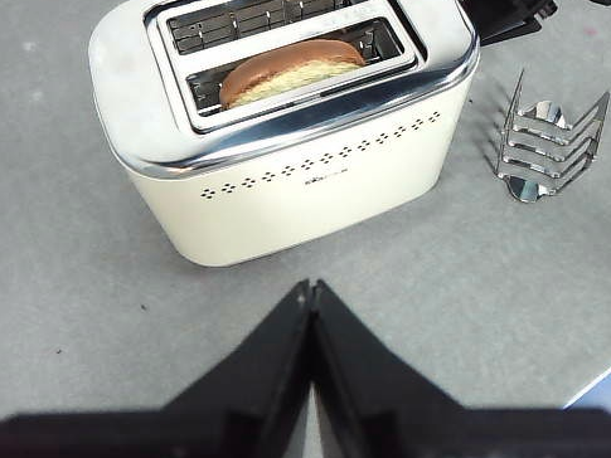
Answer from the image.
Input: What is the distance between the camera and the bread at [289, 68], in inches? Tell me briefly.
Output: The camera sees the bread at [289, 68] at a depth of 14.3 in.
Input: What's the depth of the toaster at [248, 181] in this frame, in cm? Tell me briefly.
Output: The distance from the camera to the toaster at [248, 181] is 36.1 cm.
